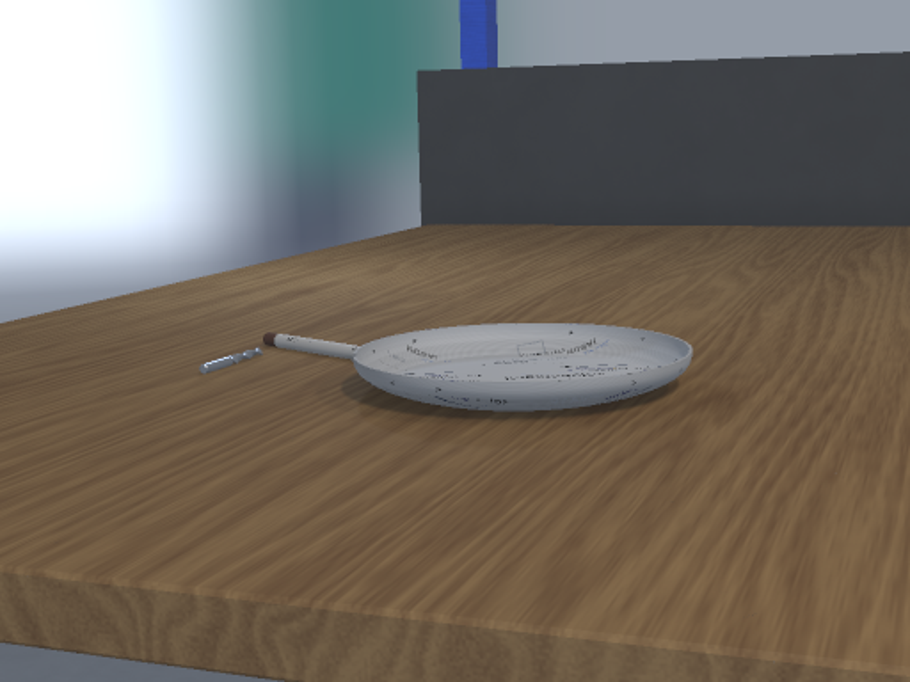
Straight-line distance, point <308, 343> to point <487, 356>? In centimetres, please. 13
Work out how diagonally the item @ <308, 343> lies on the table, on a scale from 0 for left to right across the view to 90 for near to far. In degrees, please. 45
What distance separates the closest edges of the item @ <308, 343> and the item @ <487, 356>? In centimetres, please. 1
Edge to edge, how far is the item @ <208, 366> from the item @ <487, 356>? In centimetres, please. 11
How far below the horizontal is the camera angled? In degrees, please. 10
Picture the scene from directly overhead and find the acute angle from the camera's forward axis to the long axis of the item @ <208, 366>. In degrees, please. 24
